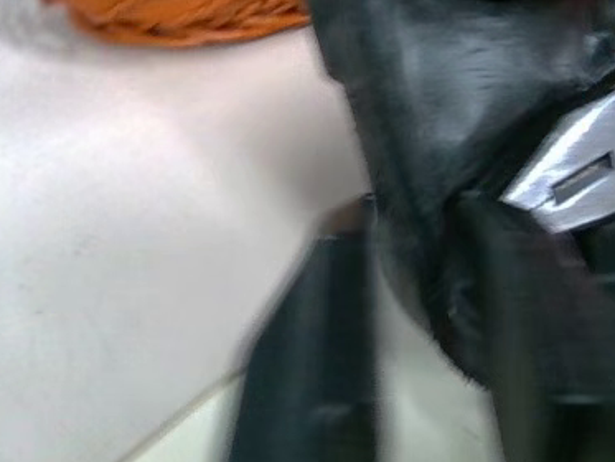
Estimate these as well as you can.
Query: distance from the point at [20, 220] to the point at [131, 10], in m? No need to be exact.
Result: 0.10 m.
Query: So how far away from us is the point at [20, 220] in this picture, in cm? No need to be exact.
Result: 19 cm.
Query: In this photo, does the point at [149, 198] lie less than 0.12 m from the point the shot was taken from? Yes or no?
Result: No.
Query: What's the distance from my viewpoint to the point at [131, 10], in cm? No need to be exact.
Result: 25 cm.
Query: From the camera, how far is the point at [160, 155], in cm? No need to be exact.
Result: 20 cm.
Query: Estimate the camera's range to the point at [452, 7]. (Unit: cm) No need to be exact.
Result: 9 cm.
